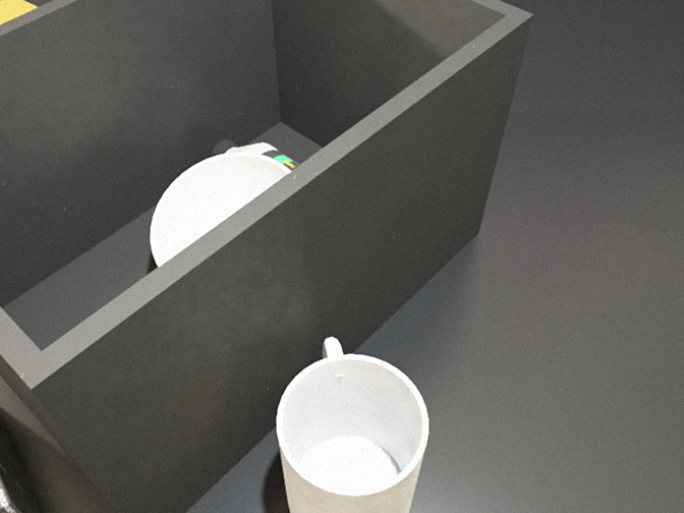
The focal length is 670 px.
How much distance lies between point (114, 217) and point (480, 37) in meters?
0.358

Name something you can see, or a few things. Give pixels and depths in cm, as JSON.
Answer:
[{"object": "mug", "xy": [351, 436], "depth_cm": 48.7}]

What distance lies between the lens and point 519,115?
728mm

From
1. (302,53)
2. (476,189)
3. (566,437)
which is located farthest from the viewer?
(302,53)

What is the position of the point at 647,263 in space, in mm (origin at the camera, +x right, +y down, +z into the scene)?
(269, 6, 598)

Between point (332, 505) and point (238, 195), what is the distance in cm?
28.4

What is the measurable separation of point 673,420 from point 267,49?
18.52 inches

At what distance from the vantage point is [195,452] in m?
0.416

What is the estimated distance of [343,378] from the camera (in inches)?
16.55

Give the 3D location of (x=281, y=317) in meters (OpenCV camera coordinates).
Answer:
(-0.037, 0.037, 0.405)

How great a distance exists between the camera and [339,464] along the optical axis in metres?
0.473

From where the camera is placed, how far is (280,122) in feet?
2.344

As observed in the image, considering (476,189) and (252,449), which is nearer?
(252,449)

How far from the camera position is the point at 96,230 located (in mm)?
593

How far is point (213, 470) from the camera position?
1.480 ft

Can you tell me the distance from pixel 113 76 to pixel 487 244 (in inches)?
13.79

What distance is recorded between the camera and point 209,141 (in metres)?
0.645

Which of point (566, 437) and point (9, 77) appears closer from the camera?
point (9, 77)
